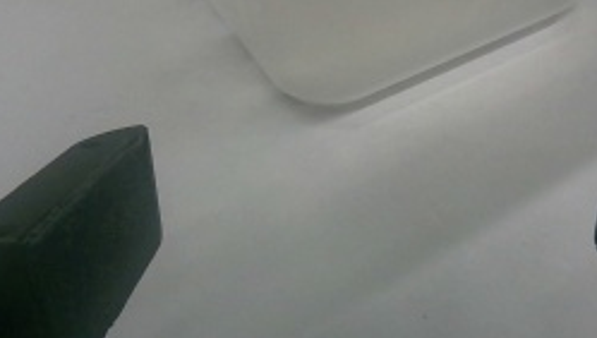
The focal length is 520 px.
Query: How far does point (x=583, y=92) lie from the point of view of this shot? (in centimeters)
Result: 17.6 centimeters.
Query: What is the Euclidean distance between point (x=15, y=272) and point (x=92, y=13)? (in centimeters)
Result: 19.8 centimeters.
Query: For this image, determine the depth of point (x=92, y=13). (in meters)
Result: 0.237 meters.
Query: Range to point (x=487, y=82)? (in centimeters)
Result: 18.3 centimeters.
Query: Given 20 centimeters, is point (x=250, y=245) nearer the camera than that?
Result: Yes.
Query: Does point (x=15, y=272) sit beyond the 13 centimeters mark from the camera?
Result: No.
